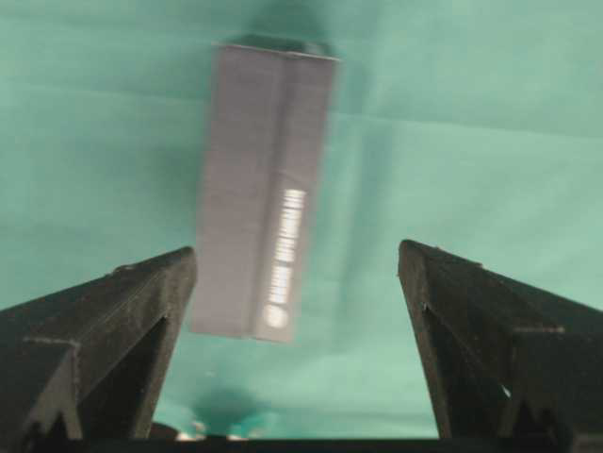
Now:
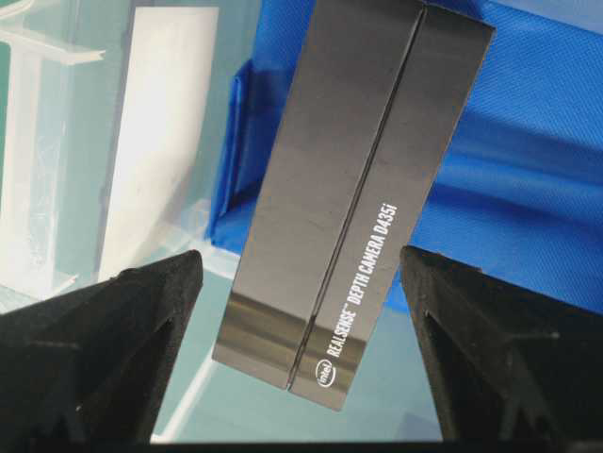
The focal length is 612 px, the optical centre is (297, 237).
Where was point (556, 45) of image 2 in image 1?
out of view
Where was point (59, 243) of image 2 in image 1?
out of view
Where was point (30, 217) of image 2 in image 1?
out of view
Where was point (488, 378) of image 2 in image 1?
on the gripper
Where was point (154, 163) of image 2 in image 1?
out of view
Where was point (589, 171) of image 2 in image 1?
out of view
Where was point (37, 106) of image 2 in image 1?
out of view
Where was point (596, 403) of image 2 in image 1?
on the gripper
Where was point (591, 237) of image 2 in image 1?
out of view
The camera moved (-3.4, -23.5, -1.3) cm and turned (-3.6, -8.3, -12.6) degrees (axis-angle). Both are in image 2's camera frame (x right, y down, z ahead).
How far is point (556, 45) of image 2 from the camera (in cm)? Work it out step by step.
In image 1: out of view, so can't triangulate
Depth by eye ~ 24.3 cm
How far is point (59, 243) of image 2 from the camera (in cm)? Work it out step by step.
In image 1: out of view, so can't triangulate
Depth by eye ~ 18.1 cm
